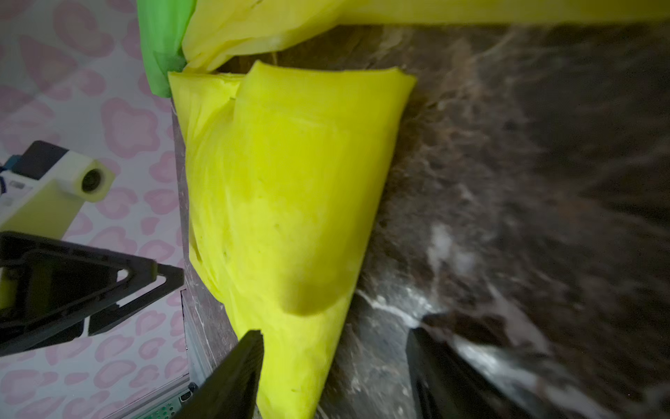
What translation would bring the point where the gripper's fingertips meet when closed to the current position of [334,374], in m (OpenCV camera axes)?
(0.001, 0.044, 0.050)

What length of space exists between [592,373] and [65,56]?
561mm

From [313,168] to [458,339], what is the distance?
0.257ft

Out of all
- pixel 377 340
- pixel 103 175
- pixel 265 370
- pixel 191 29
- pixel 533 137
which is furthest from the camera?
pixel 103 175

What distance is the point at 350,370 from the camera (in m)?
0.133

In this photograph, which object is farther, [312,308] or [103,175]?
[103,175]

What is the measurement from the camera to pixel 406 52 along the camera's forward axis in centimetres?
8.4

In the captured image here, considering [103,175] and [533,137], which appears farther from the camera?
[103,175]

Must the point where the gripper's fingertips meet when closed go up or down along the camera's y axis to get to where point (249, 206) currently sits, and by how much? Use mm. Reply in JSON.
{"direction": "up", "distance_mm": 52}

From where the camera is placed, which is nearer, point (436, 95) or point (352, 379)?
point (436, 95)

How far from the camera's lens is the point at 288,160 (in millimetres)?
93

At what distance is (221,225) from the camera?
142 mm

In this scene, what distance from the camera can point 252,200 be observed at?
0.110 meters

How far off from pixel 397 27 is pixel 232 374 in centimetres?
12.1

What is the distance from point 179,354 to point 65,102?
589 millimetres

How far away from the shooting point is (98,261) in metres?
0.168

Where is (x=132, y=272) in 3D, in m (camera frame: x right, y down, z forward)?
(-0.159, 0.046, 0.186)

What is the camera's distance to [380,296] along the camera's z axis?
0.109m

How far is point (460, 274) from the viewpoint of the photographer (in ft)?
0.265

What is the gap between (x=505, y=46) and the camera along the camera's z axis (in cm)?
6.3

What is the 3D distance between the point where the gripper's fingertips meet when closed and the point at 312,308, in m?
0.017

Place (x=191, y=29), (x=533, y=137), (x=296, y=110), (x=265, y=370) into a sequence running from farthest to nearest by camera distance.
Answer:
1. (x=191, y=29)
2. (x=265, y=370)
3. (x=296, y=110)
4. (x=533, y=137)

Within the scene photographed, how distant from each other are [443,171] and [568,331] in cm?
5.2

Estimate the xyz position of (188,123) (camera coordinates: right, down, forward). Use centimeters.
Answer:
(-11.0, -6.2, 18.0)

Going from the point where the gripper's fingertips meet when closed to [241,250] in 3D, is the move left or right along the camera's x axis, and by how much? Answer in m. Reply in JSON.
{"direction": "left", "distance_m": 0.049}

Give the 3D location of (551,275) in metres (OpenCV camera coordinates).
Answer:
(0.059, 0.016, 0.063)

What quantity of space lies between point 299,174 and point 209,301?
0.365 m
